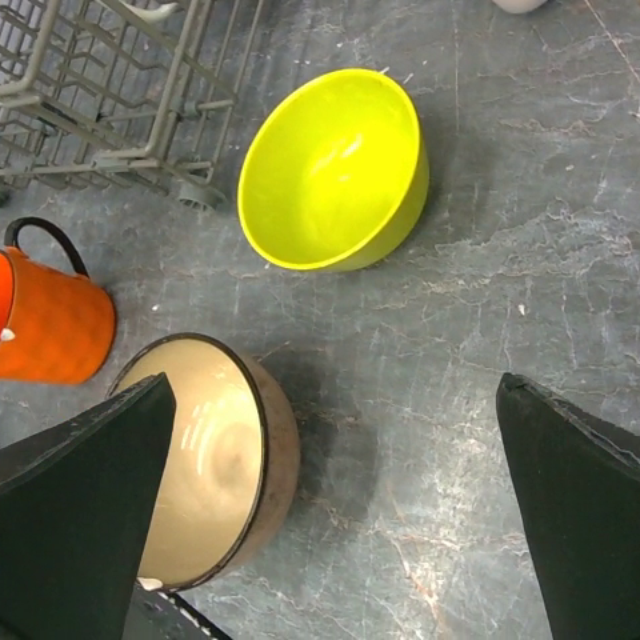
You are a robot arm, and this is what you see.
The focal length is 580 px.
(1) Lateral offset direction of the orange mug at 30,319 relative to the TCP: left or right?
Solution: left
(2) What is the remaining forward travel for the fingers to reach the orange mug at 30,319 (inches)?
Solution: 6.3 inches
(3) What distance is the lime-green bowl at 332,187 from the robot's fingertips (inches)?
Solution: 8.8 inches
